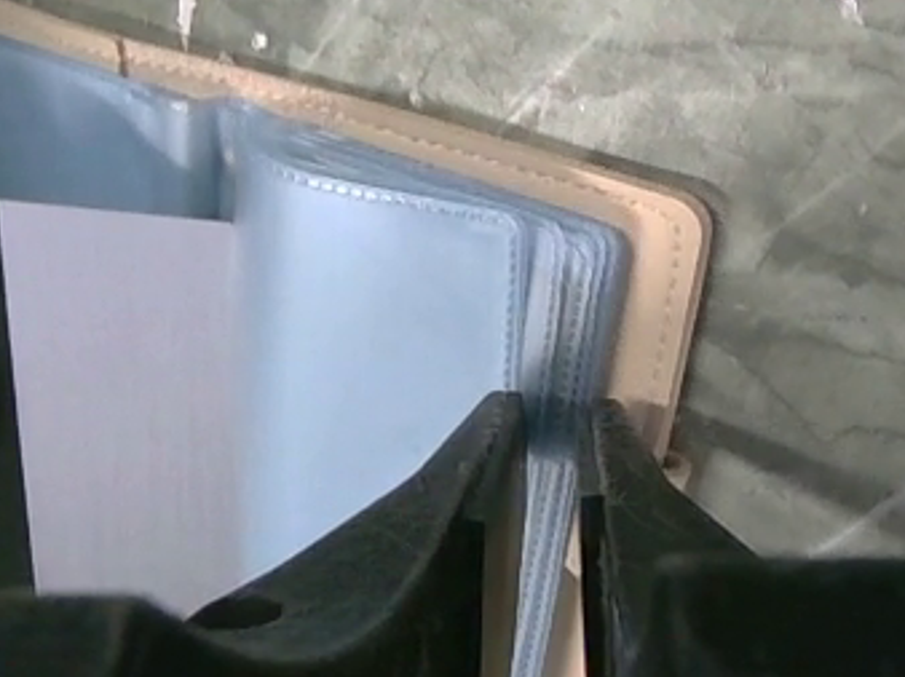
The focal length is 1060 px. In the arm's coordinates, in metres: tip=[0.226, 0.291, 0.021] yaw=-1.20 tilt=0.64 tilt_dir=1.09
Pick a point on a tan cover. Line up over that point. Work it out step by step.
Tan cover: at (665, 223)
Where the gripper would land: (573, 405)
Gap right in the image: about 0.009 m
Gap up in the image: about 0.026 m
Image right, in the arm's axes = (cos(yaw), sin(yaw)) = (cos(-1.20), sin(-1.20)) = (0.362, -0.932)
Image up, in the arm's axes = (-sin(yaw), cos(yaw)) = (0.932, 0.362)
Move = gap right * image right + gap up * image up = 0.009 * (0.362, -0.932) + 0.026 * (0.932, 0.362) = (0.027, 0.001) m
Goal = tip + move = (0.226, 0.291) + (0.027, 0.001) = (0.253, 0.292) m
Distance to move = sqrt(0.027^2 + 0.001^2) = 0.027 m
Already lined up (within 0.02 m)? 0.027 >= 0.02, so no
